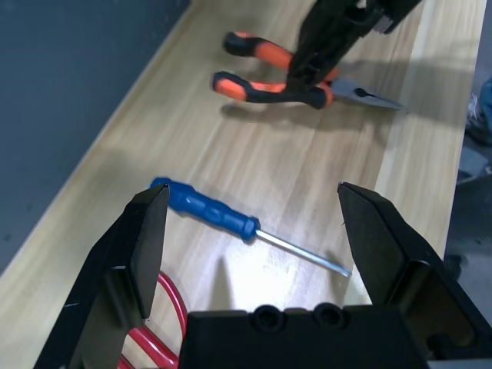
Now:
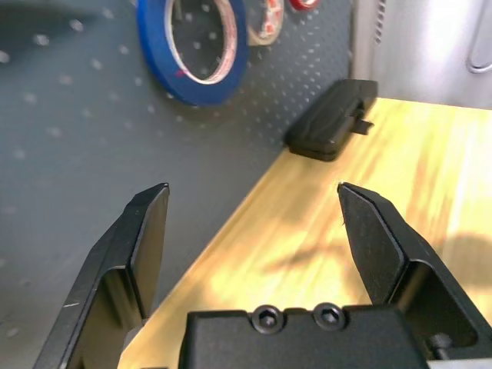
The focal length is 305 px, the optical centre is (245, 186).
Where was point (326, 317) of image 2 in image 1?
on the gripper
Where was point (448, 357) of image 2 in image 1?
on the gripper
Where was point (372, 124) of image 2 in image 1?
out of view
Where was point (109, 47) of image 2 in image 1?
out of view
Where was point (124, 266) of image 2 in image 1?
on the gripper
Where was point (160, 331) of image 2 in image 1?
[72, 207]
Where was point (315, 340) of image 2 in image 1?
on the gripper
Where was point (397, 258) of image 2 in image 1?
on the gripper
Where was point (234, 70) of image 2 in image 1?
out of view
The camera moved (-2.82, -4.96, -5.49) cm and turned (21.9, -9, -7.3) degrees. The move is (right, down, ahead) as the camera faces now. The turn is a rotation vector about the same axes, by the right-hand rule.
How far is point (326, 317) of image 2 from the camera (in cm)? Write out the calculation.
Same point in image 1: it moves with the camera, so can't triangulate
Depth: about 6.3 cm
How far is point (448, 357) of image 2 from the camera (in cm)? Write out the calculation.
Same point in image 1: it moves with the camera, so can't triangulate
Depth: about 6.2 cm
